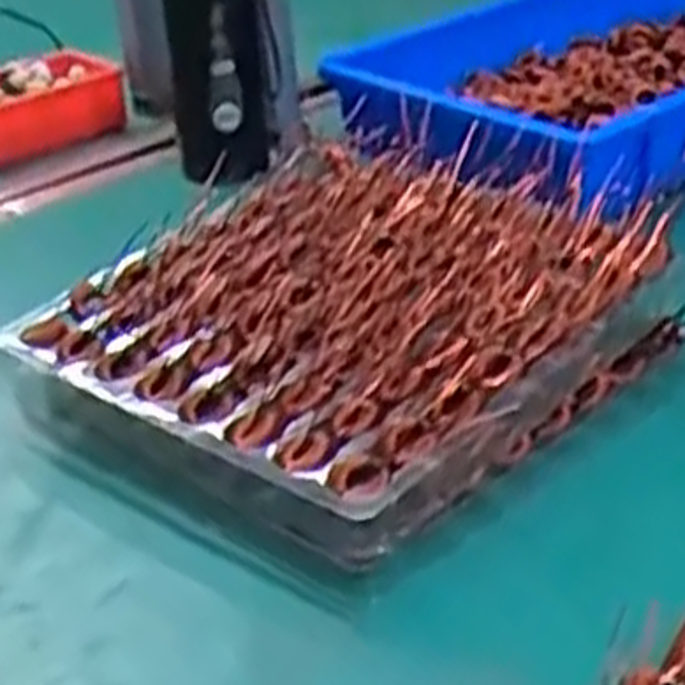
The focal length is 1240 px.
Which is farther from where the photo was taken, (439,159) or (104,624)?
(439,159)

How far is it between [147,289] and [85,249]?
1.028 feet

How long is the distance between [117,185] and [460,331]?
0.54m

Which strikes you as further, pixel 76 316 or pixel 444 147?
pixel 444 147

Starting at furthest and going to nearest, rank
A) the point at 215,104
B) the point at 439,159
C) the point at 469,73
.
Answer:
the point at 469,73 > the point at 215,104 > the point at 439,159

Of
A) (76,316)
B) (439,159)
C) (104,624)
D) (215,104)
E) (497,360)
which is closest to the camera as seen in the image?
(104,624)

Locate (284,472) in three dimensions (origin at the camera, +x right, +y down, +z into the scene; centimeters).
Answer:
(-2.7, 6.0, 56.4)

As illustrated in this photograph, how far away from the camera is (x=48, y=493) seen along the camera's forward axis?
64.3cm

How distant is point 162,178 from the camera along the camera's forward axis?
3.589 ft

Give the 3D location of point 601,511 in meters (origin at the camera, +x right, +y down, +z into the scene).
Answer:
(0.123, 0.080, 0.581)

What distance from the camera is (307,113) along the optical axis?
1.15 m

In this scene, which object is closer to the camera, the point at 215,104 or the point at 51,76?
the point at 215,104

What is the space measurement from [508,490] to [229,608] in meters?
0.14

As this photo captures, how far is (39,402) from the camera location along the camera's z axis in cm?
71.2

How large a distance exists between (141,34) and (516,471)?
721mm

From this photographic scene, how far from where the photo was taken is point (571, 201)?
71.5 centimetres

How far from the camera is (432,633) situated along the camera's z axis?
517 millimetres

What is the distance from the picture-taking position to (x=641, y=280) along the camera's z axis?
666mm

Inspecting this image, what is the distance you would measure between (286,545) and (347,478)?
4.5 cm

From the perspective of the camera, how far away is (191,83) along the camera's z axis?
1.02m

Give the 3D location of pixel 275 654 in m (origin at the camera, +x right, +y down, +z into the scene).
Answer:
(-0.029, 0.133, 0.524)

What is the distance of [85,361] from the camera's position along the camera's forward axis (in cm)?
67.6

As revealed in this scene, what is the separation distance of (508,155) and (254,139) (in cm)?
33.2
